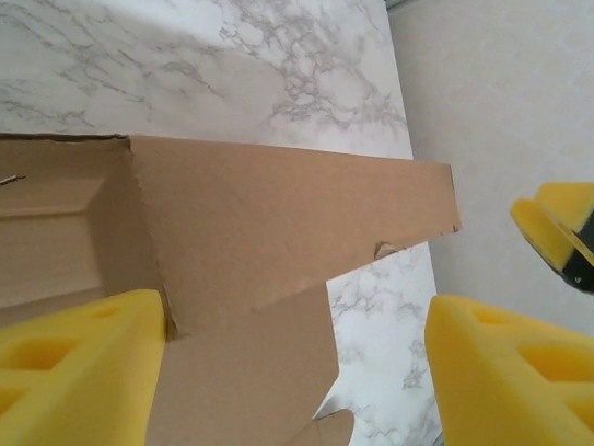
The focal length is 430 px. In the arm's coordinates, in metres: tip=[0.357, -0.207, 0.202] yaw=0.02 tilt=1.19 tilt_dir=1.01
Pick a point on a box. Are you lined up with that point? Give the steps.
Box: at (59, 221)
Going straight down, the gripper lands at: (201, 318)
Error right in the picture ≈ 0.025 m (measured parallel to the ground, though from here the point appears left of the landing spot)
Error up in the picture ≈ 0.057 m
Picture right, in the arm's axes = (cos(yaw), sin(yaw)) = (cos(0.02), sin(0.02)) = (1.000, 0.020)
Picture up, in the arm's axes = (-sin(yaw), cos(yaw)) = (-0.020, 1.000)
Move = error right × picture right + error up × picture up = 0.025 × (1.000, 0.020) + 0.057 × (-0.020, 1.000) = (0.024, 0.058) m
Target = tip + move = (0.357, -0.207) + (0.024, 0.058) = (0.381, -0.149) m
Length of the move = √(0.024² + 0.058²) = 0.063 m
Lined up (within 0.02 m)? 0.063 ≥ 0.02, so no
